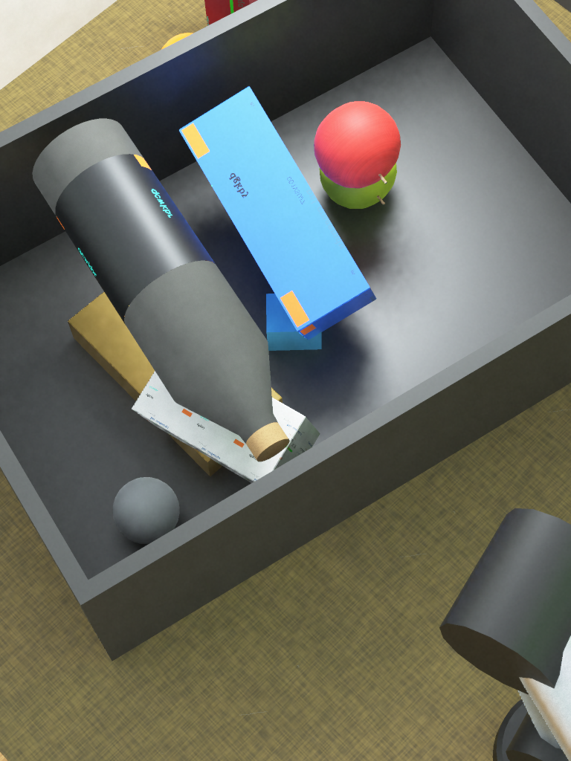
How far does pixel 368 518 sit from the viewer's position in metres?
1.244

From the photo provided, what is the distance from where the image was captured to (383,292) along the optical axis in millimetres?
1333

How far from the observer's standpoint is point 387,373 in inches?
51.10

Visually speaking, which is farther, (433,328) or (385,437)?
(433,328)

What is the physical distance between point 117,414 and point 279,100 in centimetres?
35.2

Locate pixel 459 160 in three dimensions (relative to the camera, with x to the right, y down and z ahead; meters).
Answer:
(0.169, -0.213, 1.391)

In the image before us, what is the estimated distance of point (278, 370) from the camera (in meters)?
1.302

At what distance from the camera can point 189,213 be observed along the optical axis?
137.4 cm

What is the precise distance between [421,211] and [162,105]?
0.877 ft

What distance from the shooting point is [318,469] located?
109.5 cm

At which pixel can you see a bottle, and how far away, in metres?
(161, 280), 1.118 metres

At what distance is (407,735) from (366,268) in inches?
17.04

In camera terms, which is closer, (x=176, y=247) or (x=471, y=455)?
(x=176, y=247)

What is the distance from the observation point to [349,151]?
4.058 ft

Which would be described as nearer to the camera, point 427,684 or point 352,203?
point 427,684

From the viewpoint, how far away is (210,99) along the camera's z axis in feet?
4.356

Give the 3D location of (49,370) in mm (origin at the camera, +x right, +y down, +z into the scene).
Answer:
(-215, -9, 1307)

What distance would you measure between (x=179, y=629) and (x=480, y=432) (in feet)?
1.026
